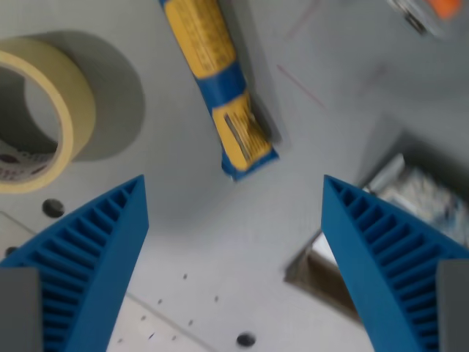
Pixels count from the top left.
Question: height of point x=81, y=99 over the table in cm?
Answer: 2.4

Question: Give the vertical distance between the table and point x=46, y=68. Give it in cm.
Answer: 3.8

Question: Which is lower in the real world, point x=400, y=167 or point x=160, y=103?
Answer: point x=160, y=103

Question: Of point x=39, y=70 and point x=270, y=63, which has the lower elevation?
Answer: point x=270, y=63

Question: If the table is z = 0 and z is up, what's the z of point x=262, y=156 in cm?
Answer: 2.3

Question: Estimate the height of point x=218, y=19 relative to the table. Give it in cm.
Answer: 2.7

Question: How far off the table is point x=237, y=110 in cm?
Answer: 3.2

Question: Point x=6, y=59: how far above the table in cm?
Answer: 4.9

